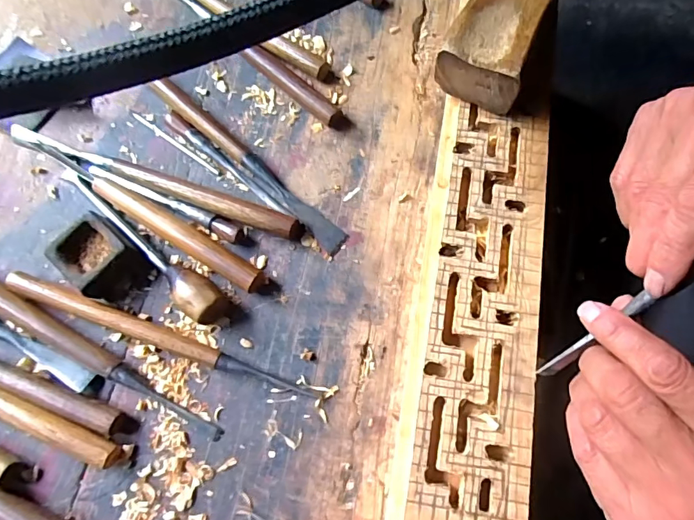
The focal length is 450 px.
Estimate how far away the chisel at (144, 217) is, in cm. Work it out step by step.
Endpoints: (12, 127), (263, 288)
Physical size ~ 23.4 cm
Size in pixels = sqrt((263 - 12)**2 + (288 - 127)**2) = 298 px
Depth = focal length * physical size / size in pixels = 450 * 23.4 / 298 = 35.3 cm
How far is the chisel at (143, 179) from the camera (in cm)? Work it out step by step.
Endpoints: (10, 135), (303, 233)
Physical size ~ 24.8 cm
Size in pixels = sqrt((303 - 10)**2 + (233 - 135)**2) = 309 px
Depth = focal length * physical size / size in pixels = 450 * 24.8 / 309 = 36.1 cm
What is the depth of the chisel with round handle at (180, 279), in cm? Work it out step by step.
Endpoints: (66, 176), (229, 314)
Physical size ~ 16.2 cm
Size in pixels = sqrt((229 - 66)**2 + (314 - 176)**2) = 214 px
Depth = focal length * physical size / size in pixels = 450 * 16.2 / 214 = 34.1 cm
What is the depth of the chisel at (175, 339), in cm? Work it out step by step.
Endpoints: (6, 277), (318, 396)
Physical size ~ 23.9 cm
Size in pixels = sqrt((318 - 6)**2 + (396 - 277)**2) = 334 px
Depth = focal length * physical size / size in pixels = 450 * 23.9 / 334 = 32.2 cm
